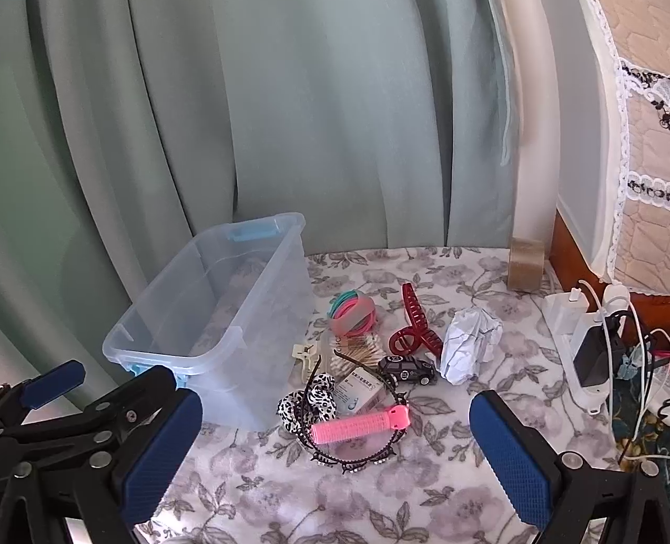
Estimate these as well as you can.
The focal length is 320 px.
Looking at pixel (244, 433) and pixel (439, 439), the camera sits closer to pixel (439, 439).
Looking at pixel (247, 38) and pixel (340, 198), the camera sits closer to pixel (247, 38).
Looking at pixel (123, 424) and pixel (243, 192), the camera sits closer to pixel (123, 424).
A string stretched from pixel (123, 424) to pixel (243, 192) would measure 0.55 m.
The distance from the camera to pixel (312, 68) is 0.43 m.
